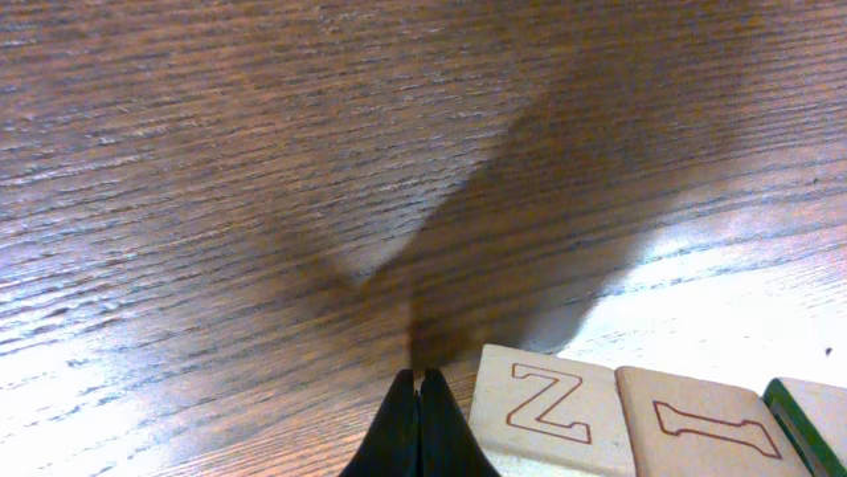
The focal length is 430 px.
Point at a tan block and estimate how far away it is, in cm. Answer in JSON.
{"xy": [548, 425], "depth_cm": 8.3}
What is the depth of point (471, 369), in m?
0.108
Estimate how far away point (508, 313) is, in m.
0.104
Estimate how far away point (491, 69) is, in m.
0.079
